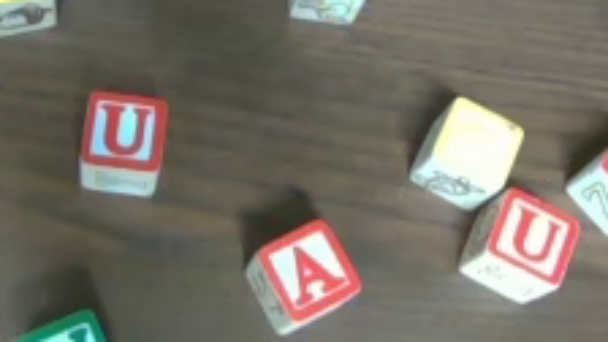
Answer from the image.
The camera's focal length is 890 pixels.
width of the plain cube at (468, 147) in cm?

3.3

Based on this photo, what's the distance between the block at (299, 270) and the plain cube at (468, 147) in cm?

8.5

Would the block at (299, 270) go between two walls 2.5 centimetres apart?

No.

